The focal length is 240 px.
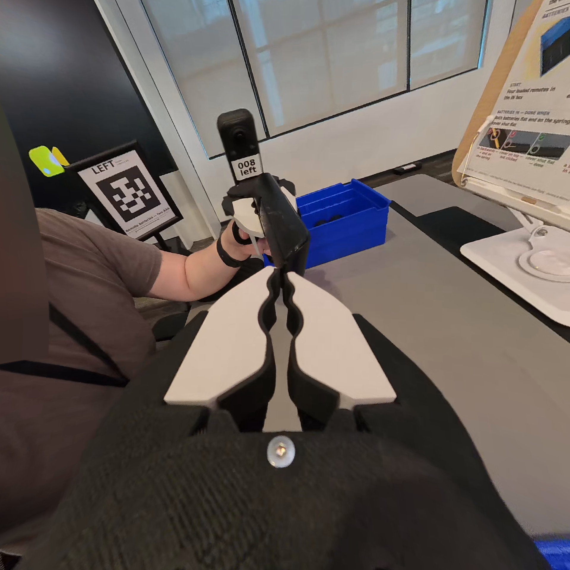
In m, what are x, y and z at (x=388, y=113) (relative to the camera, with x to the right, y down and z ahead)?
(1.107, -1.837, 2.567)

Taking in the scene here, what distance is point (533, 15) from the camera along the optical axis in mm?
305

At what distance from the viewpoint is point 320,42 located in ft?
7.421

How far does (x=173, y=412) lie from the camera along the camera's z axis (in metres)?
0.061

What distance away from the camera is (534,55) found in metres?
0.302

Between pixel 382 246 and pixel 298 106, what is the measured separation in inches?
104.88

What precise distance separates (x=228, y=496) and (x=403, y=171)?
3335mm

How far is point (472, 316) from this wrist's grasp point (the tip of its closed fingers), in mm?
354

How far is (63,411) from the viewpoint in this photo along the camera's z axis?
303 millimetres

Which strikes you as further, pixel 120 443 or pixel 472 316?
pixel 472 316

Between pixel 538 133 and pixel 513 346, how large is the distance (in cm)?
26.9

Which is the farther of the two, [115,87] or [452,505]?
[115,87]

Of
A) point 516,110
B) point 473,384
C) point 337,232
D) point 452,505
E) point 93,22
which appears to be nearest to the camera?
point 452,505

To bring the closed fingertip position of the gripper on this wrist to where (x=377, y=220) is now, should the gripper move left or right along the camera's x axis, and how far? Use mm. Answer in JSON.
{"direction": "right", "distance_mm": 199}

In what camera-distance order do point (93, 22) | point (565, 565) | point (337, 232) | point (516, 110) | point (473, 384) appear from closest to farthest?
1. point (565, 565)
2. point (473, 384)
3. point (516, 110)
4. point (337, 232)
5. point (93, 22)

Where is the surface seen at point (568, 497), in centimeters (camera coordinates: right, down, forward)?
(24.1, 18.0, 20.3)

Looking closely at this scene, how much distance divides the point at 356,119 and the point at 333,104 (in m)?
0.290

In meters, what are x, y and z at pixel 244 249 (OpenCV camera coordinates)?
(-0.065, -0.056, 0.382)

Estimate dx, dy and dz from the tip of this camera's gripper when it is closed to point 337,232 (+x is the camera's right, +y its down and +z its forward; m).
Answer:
(0.112, -0.106, 0.365)

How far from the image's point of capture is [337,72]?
239.6cm

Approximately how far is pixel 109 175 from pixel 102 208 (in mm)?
115

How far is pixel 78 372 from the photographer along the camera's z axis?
32.7 cm

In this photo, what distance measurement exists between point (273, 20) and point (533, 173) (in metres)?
2.939

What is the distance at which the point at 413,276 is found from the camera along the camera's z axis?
45.2 centimetres

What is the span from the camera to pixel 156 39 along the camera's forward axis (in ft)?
6.902

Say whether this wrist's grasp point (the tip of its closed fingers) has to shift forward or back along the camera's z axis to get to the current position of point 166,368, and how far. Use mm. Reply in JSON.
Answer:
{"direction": "back", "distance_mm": 73}

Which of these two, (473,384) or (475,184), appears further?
(475,184)
